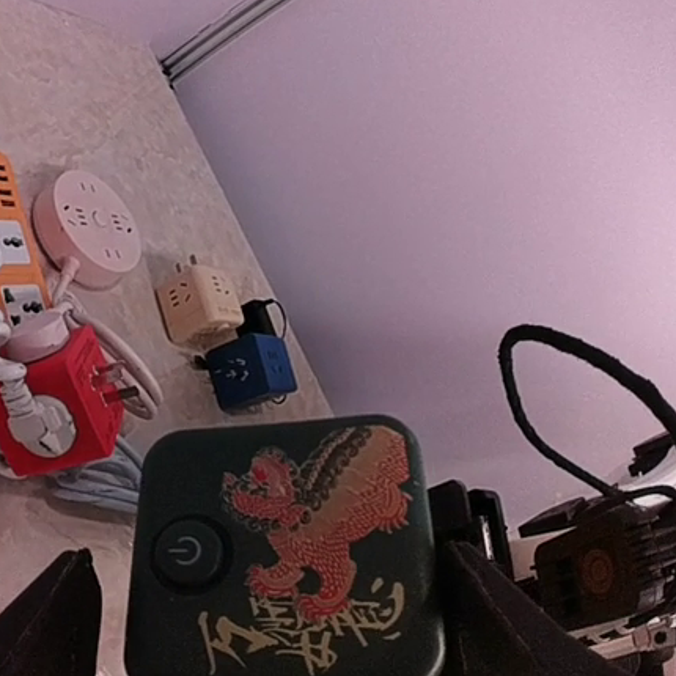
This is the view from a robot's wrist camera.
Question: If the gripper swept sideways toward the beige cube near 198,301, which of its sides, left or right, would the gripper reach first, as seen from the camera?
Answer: Right.

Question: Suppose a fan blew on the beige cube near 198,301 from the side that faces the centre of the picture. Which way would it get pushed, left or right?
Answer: Left.

